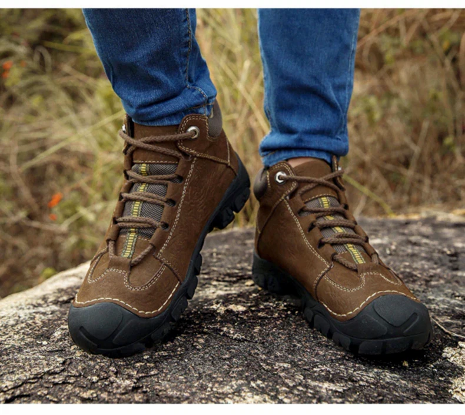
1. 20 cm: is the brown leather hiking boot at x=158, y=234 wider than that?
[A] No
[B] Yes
A
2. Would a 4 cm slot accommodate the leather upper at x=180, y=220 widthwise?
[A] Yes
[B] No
B
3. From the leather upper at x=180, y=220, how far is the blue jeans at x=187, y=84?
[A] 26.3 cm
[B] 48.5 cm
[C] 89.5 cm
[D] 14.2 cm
D
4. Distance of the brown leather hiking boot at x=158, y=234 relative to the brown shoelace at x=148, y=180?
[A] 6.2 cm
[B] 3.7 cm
A
